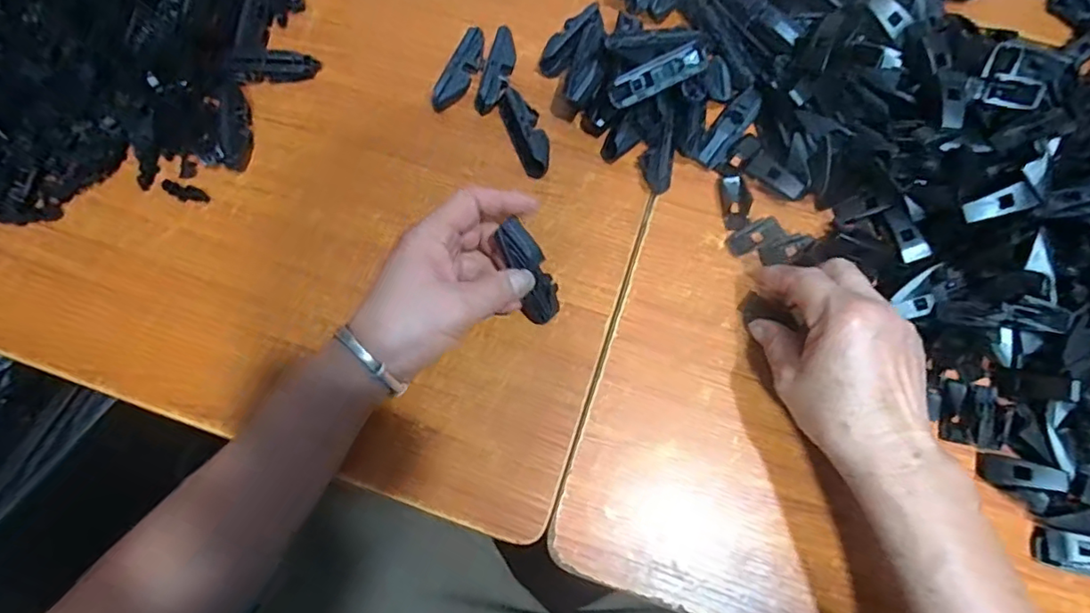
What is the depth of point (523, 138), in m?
0.41
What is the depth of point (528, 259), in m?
0.36
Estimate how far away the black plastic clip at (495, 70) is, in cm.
43.8
